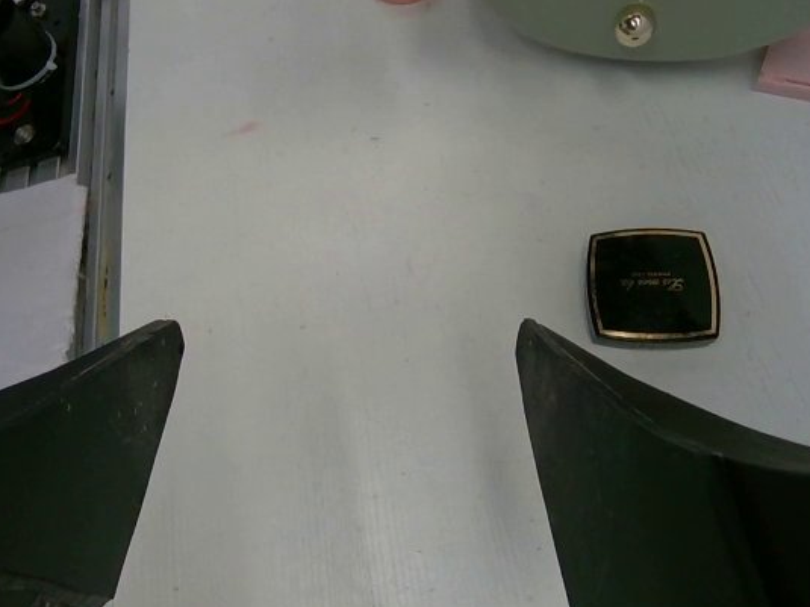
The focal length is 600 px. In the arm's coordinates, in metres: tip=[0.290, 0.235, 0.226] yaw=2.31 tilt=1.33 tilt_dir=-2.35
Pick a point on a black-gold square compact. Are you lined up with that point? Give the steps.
Black-gold square compact: pixel (653, 288)
Going straight down, the gripper lands at: (437, 454)
Offset right in the image ≈ 0.123 m
Offset up in the image ≈ 0.081 m
Image right, in the arm's axes = (cos(yaw), sin(yaw)) = (cos(2.31), sin(2.31)) = (-0.674, 0.739)
Image up, in the arm's axes = (-sin(yaw), cos(yaw)) = (-0.739, -0.674)
Move = offset right × image right + offset up × image up = 0.123 × (-0.674, 0.739) + 0.081 × (-0.739, -0.674) = (-0.143, 0.036) m
Goal = tip + move = (0.290, 0.235) + (-0.143, 0.036) = (0.147, 0.271) m
Distance to move = √((-0.143)² + 0.036²) = 0.147 m
Lined up (within 0.02 m)? 0.147 ≥ 0.02, so no
